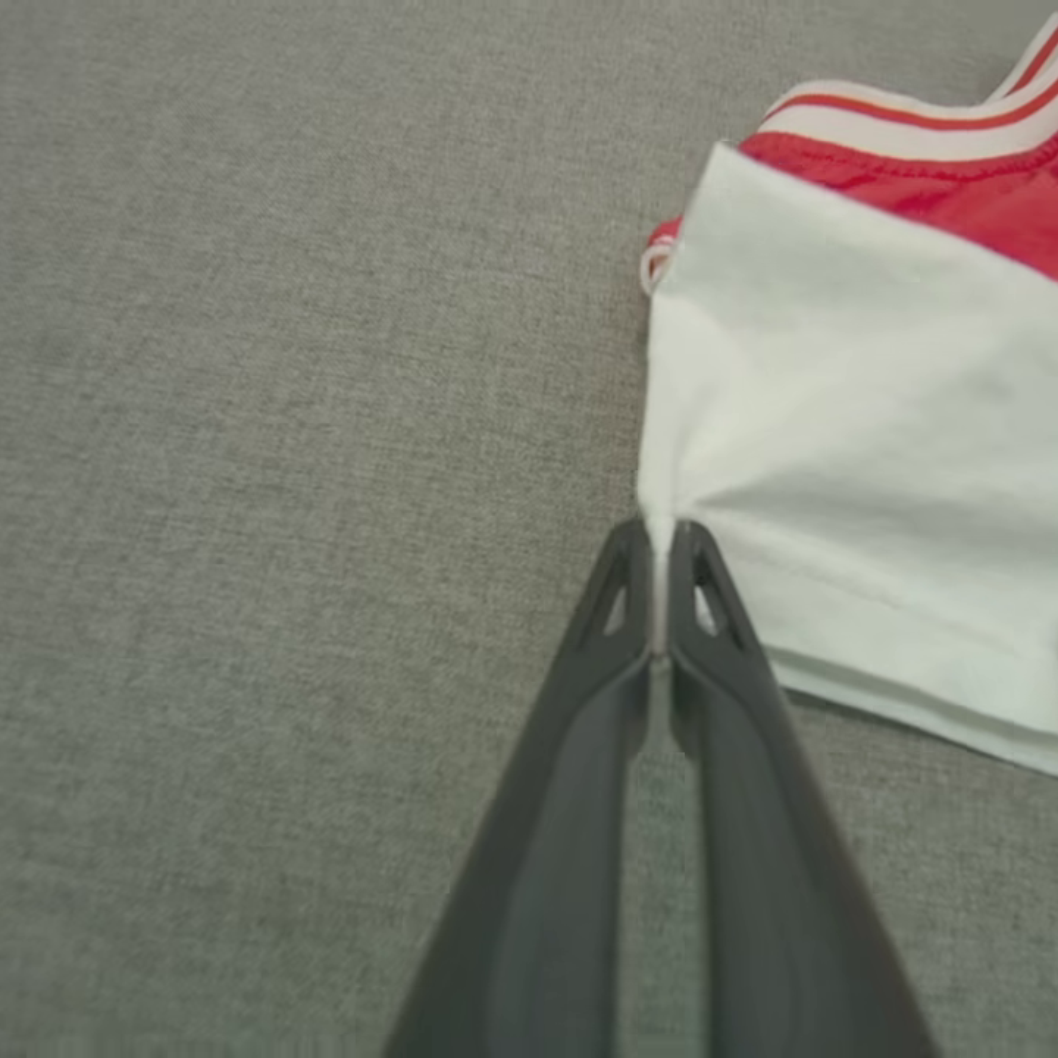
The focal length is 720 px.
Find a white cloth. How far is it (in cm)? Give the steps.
Position in the image: (922, 445)
Endpoints: (849, 705), (1019, 267)
Apparent span = √((1019 - 849)² + (705 - 267)²) = 470 px
Actual span ≈ 8.5 cm
Depth = focal length · actual span / apparent span = 720 · 8.5 / 470 = 13.0 cm
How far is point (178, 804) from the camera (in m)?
0.109
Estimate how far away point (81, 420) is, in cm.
13.2
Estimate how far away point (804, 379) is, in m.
0.126
